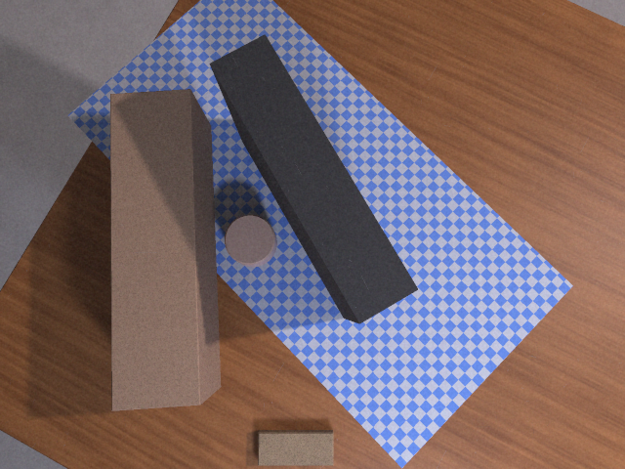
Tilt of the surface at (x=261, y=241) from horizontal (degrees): 0
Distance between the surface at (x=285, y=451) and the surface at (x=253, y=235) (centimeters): 20
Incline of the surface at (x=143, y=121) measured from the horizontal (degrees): 0
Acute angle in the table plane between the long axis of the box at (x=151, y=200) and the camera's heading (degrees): 4
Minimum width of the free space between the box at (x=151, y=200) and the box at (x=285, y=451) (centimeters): 5
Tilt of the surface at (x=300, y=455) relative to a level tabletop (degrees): 0
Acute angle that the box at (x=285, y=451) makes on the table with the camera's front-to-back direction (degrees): 90
